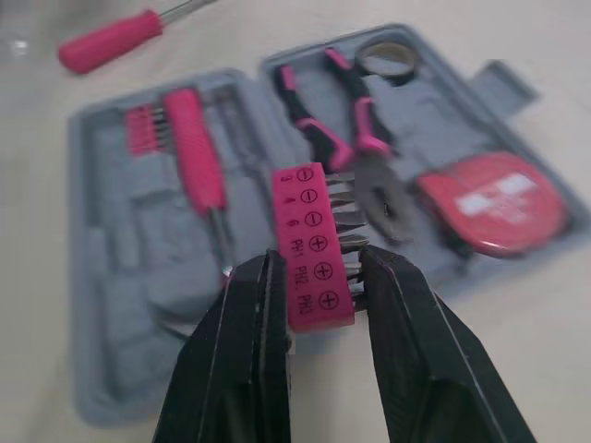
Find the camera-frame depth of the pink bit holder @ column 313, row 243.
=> Somewhere near 10.0 cm.
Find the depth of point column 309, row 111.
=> Somewhere near 23.3 cm.
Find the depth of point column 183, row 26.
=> Somewhere near 31.6 cm.
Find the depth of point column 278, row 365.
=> Somewhere near 6.2 cm.
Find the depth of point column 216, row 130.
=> Somewhere near 23.0 cm.
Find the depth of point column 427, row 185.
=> Somewhere near 18.7 cm.
